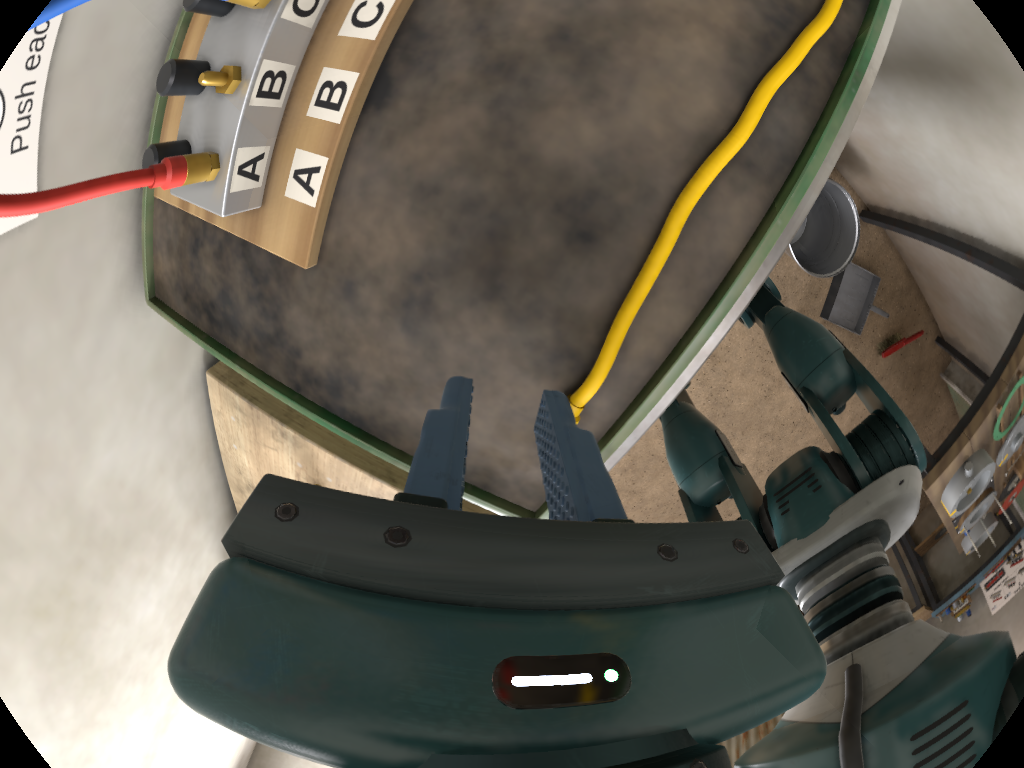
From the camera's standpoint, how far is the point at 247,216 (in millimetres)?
174

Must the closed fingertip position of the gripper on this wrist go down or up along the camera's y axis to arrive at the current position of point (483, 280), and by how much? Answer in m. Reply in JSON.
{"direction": "up", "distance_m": 0.064}

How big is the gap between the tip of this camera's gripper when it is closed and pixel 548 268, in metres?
0.077

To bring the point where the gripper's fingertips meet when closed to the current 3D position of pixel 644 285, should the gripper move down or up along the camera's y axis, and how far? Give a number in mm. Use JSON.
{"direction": "up", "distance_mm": 57}

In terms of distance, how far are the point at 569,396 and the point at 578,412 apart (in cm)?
1.1

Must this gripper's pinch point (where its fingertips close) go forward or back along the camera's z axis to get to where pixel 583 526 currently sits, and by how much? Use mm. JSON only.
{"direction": "back", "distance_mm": 87}

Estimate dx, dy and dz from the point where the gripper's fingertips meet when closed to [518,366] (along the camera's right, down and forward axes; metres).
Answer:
(0.007, -0.019, 0.062)

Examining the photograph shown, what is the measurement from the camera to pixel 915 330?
863 millimetres

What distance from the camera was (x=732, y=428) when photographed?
1.301 meters

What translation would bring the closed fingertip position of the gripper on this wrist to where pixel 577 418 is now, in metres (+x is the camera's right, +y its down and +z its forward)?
(0.042, 0.012, 0.059)

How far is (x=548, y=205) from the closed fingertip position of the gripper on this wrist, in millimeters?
99

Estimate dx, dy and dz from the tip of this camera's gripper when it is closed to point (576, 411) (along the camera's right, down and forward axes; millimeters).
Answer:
(40, 7, 54)

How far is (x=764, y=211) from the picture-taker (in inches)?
5.51

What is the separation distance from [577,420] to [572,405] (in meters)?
0.012

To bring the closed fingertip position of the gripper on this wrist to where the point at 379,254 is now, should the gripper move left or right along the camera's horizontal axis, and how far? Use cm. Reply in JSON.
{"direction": "left", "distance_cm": 7.3}

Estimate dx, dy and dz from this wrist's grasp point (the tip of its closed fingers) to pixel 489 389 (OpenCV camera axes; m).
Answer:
(-0.011, -0.005, 0.074)

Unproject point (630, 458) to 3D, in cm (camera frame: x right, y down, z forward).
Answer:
(50.5, 31.8, 146.4)

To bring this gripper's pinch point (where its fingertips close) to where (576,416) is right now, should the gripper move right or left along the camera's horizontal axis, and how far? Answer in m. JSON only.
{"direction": "right", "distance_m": 0.041}

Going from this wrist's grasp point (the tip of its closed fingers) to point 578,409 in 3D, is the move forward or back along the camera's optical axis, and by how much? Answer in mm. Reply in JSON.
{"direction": "forward", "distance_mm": 53}
